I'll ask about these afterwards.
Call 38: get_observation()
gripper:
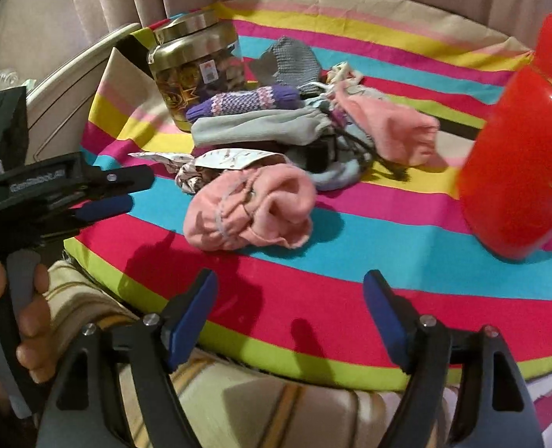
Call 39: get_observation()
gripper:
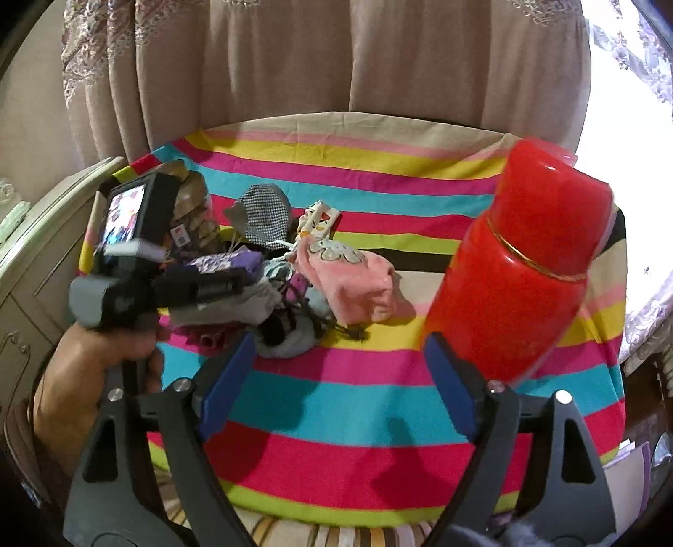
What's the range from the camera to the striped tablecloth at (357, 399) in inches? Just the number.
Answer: 8.9
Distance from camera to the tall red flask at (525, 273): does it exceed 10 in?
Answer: Nope
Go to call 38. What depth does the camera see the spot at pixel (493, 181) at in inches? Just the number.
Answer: 5.4
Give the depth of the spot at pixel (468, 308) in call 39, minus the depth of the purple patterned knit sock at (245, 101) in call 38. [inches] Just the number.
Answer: -2.1
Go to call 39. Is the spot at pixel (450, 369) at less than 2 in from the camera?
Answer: Nope
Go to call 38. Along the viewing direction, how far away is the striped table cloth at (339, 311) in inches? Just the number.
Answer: 6.8
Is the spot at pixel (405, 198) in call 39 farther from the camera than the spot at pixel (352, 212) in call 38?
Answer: Yep
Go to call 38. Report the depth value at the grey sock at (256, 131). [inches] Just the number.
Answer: 7.9
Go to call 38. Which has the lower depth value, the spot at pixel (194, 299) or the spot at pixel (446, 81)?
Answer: spot at pixel (194, 299)
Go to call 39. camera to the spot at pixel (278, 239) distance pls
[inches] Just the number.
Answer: 14.6
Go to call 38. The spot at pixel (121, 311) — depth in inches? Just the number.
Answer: 7.3
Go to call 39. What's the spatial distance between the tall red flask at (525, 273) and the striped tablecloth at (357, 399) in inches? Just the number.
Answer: 7.3
